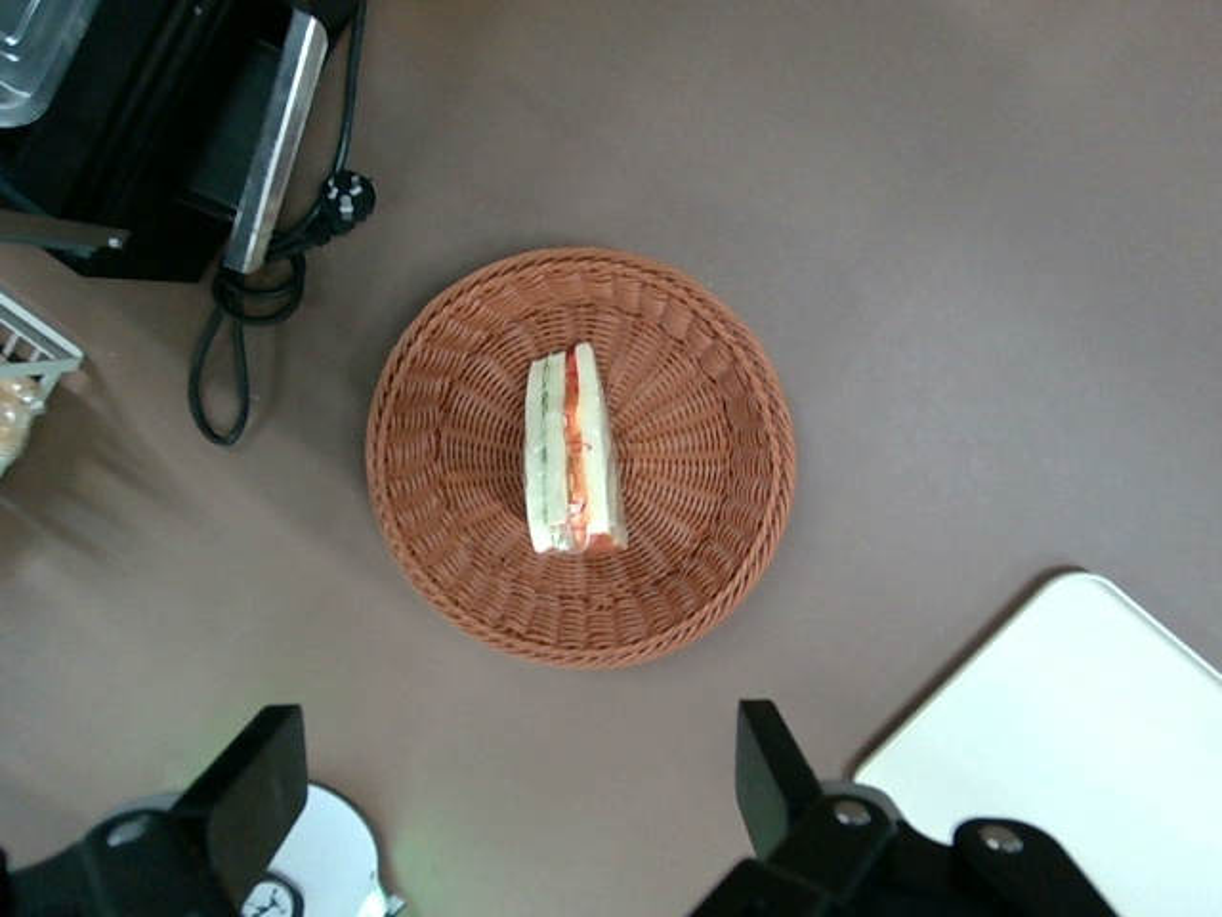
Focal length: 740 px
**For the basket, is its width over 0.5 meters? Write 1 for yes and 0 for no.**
0

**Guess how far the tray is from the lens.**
0.573 meters

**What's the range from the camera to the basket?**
0.536 meters

